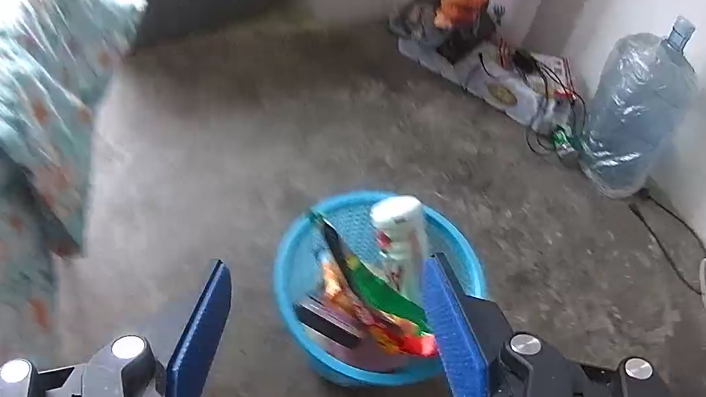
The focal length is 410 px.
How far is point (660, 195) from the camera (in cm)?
91.2
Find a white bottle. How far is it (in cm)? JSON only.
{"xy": [396, 217], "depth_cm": 48.0}
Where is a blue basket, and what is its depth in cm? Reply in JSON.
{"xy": [295, 274], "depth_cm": 47.9}
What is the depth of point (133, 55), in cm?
105.4
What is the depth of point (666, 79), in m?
0.688
